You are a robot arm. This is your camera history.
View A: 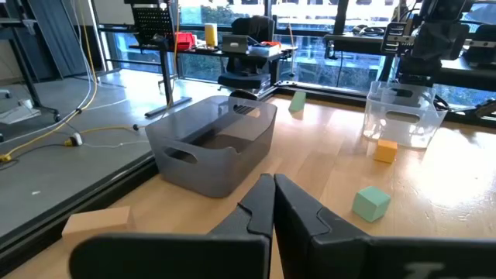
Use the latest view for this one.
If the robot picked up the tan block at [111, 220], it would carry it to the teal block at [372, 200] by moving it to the right in the frame.
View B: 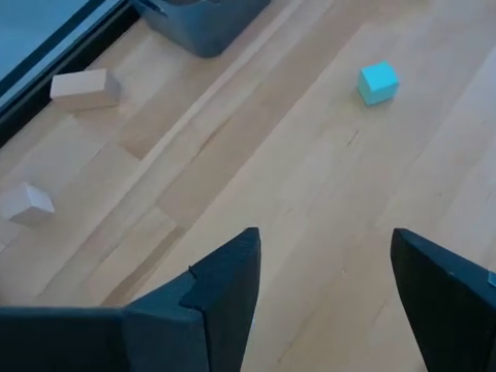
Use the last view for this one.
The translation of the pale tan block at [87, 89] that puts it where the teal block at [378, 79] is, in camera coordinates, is 31.1 centimeters right, 0.5 centimeters up and 1.6 centimeters back.
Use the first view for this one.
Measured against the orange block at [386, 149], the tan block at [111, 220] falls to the left in the image.
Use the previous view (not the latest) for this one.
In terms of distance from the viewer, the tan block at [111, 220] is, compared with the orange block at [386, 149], closer.
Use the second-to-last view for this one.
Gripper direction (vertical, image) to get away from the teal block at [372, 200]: up.
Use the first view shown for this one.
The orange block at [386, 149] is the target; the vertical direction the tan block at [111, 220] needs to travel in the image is up.
